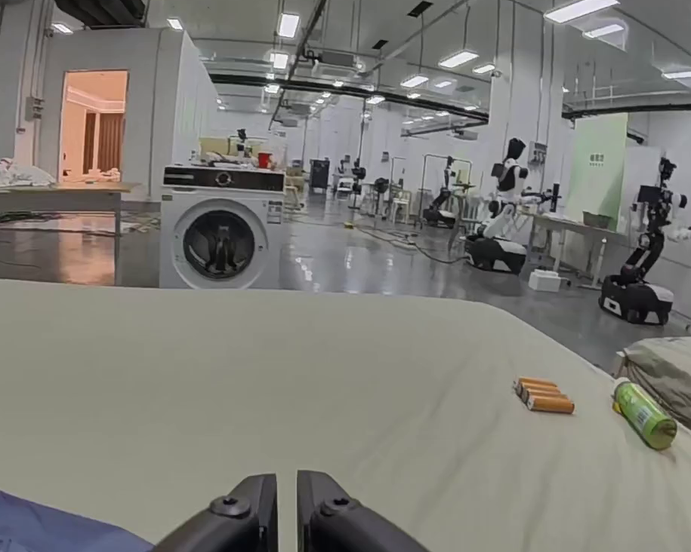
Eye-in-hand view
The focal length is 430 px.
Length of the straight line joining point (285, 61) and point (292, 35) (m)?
0.79 m

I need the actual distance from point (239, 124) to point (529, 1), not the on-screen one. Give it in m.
5.72 m

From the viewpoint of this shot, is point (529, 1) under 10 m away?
yep

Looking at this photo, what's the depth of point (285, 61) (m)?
7.72 m

